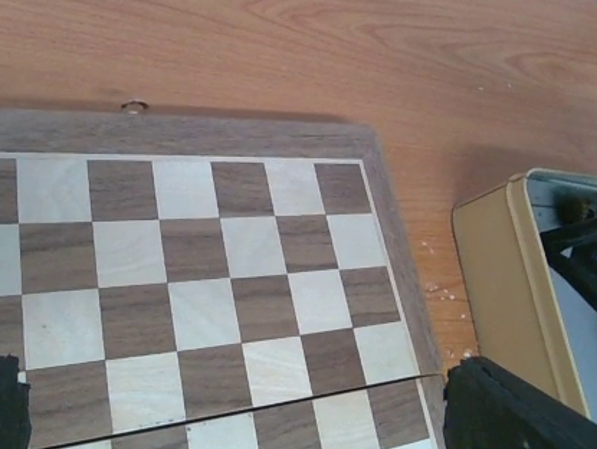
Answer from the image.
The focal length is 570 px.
whats closer to the camera the spot at pixel (x=327, y=159) or the spot at pixel (x=169, y=248)
Answer:
The spot at pixel (x=169, y=248)
Compare the spot at pixel (x=379, y=56) with the spot at pixel (x=157, y=49): which one is closer to the camera?
Answer:
The spot at pixel (x=157, y=49)
Q: distance between the spot at pixel (x=327, y=159) and the spot at pixel (x=157, y=49)?
Answer:
11.6 centimeters
distance camera the spot at pixel (x=153, y=392)
Answer:
22.8 centimeters
what depth is the spot at pixel (x=25, y=20) at
Answer:
27.8 centimeters
depth from camera for the spot at pixel (x=507, y=232)
Answer:
34.4 centimeters
I'd like to know the distance between the spot at pixel (x=379, y=56) and the spot at pixel (x=25, y=20).
Answer:
23.9 centimeters
